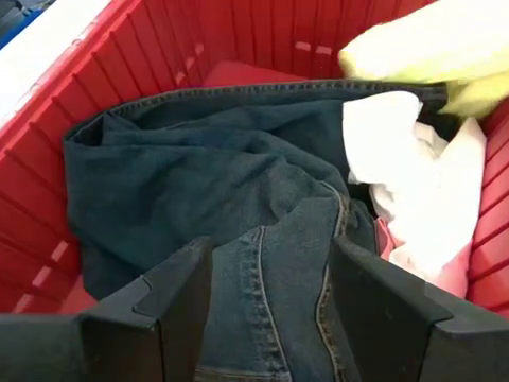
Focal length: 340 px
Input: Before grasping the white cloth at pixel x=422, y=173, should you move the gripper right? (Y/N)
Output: Y
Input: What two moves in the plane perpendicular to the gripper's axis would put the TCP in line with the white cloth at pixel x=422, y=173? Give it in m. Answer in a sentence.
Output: It's 0.169 meters right and 0.041 meters down in the gripper's frame.
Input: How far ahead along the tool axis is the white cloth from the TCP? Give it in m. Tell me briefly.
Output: The white cloth: 0.229 meters.
